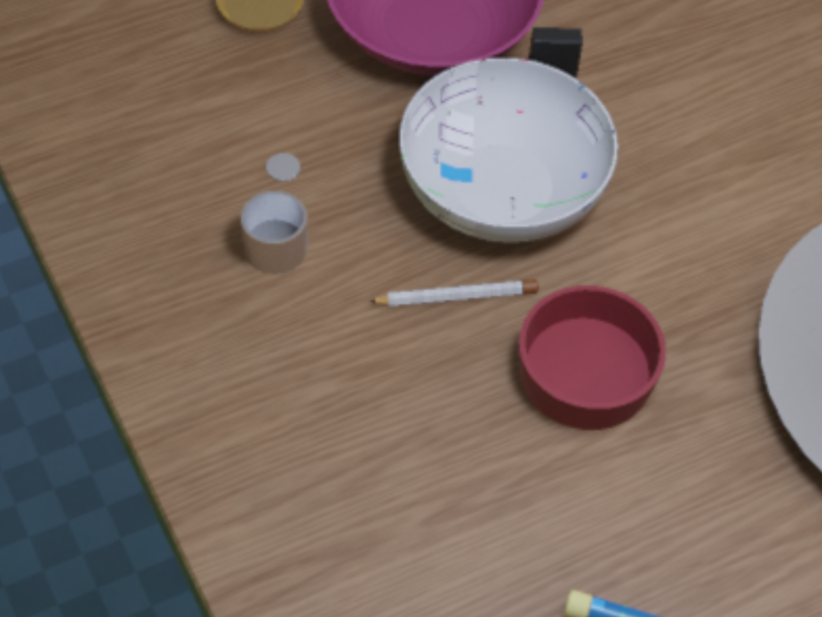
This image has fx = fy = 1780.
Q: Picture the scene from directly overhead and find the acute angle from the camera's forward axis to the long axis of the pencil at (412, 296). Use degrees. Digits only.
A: 79
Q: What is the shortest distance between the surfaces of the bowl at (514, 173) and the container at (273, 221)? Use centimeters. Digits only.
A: 6
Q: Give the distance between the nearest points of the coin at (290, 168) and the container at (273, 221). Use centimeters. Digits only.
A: 3
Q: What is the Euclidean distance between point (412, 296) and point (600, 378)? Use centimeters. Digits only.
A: 12
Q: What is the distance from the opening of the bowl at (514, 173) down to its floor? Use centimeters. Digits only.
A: 4
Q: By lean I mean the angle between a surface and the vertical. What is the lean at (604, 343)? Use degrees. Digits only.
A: 90
